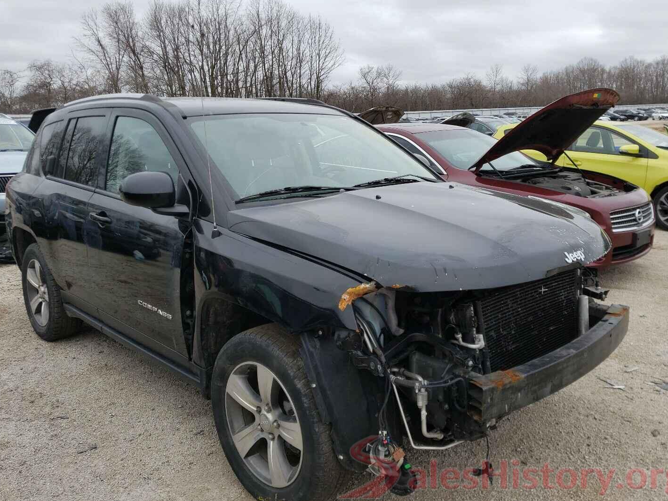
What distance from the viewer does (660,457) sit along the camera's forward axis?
111 inches

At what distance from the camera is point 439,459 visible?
112 inches

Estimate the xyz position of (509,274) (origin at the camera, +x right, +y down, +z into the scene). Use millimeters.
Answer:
(665, 91, 2062)

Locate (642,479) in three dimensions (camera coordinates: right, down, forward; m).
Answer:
(1.50, 1.11, 2.66)

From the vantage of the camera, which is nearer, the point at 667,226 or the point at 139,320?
the point at 139,320

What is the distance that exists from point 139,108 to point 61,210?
109 cm

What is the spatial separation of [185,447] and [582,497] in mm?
2052

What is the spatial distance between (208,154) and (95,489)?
5.81 ft

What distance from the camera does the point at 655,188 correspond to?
838 centimetres

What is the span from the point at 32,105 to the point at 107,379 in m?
40.9

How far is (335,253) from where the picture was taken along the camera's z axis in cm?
214

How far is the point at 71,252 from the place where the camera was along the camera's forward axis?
147 inches

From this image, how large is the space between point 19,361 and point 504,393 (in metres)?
3.83

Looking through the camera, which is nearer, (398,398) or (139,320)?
(398,398)

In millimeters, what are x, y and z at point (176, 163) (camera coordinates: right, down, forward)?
(-827, -455, 2836)

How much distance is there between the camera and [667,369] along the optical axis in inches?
149

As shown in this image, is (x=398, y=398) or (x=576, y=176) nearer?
(x=398, y=398)

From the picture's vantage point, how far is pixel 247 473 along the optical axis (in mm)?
2563

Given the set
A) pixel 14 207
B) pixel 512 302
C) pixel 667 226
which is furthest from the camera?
pixel 667 226

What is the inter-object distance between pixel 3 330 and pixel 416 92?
58942 mm

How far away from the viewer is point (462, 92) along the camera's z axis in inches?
2600

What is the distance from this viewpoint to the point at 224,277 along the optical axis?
2.47 m

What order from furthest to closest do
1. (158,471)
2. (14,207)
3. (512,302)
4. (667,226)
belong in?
(667,226) > (14,207) > (158,471) > (512,302)
